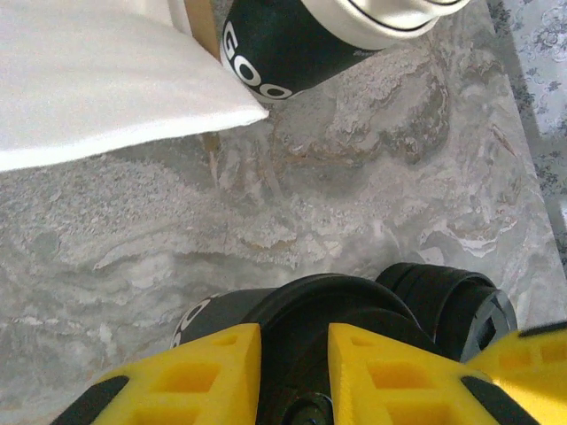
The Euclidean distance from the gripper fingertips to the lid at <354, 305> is 2.7 centimetres.
